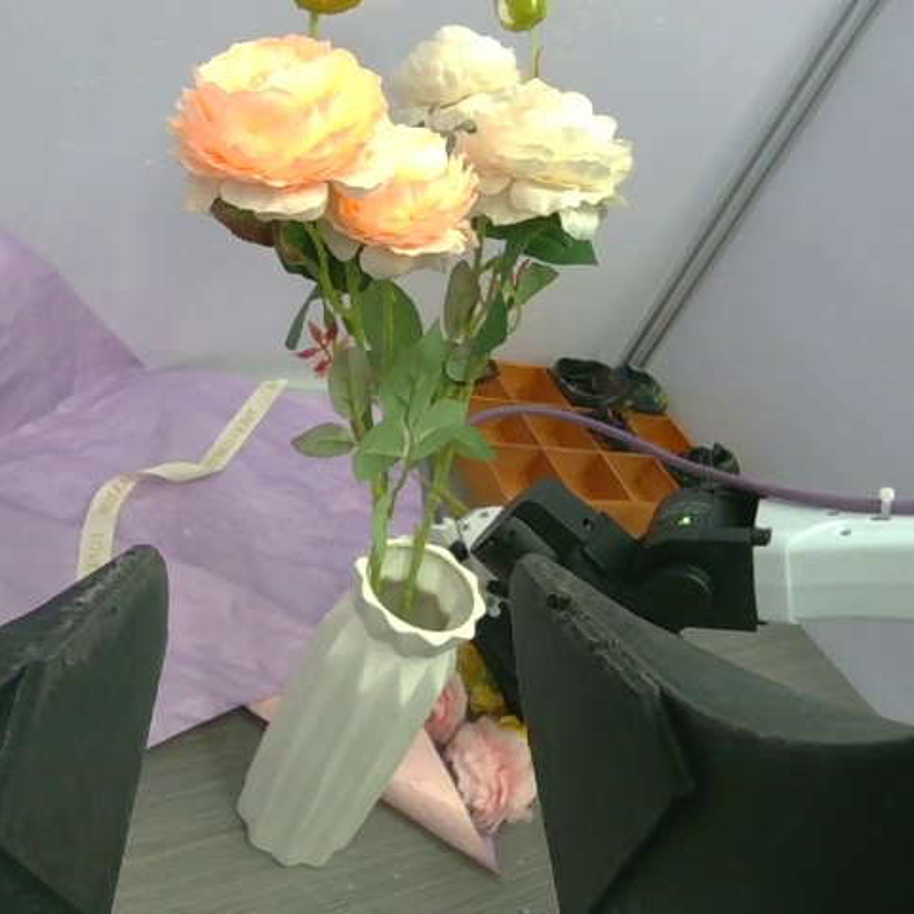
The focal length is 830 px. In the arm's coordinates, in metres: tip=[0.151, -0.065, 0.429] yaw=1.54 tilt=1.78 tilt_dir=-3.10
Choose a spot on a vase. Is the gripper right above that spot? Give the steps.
Vase: at (374, 671)
Spot straight below the gripper: below the image
Error right in the image ≈ 0.086 m
Error up in the image ≈ 0.159 m
Image right, in the arm's axes = (cos(yaw), sin(yaw)) = (cos(1.54), sin(1.54)) = (0.031, 1.000)
Image up, in the arm's axes = (-sin(yaw), cos(yaw)) = (-1.000, 0.031)
Move = error right · image right + error up · image up = 0.086 · (0.031, 1.000) + 0.159 · (-1.000, 0.031) = (-0.156, 0.091) m
Goal = tip + move = (0.151, -0.065) + (-0.156, 0.091) = (-0.005, 0.026) m
Distance to move = √((-0.156)² + 0.091²) = 0.181 m
Lined up (within 0.02 m)? 0.181 ≥ 0.02, so no
